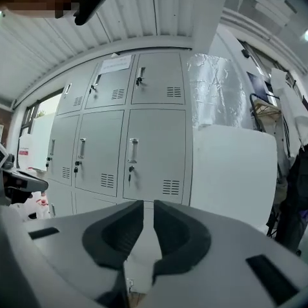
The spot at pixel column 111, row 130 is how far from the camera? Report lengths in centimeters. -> 43.9 centimeters
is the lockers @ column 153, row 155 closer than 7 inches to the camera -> no
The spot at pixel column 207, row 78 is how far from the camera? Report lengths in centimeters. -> 48.9 centimeters
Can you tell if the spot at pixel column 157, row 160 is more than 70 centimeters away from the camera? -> no
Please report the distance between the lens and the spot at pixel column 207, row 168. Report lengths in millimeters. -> 346 millimeters
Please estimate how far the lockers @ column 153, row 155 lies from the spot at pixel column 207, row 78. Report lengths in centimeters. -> 60.3 centimeters
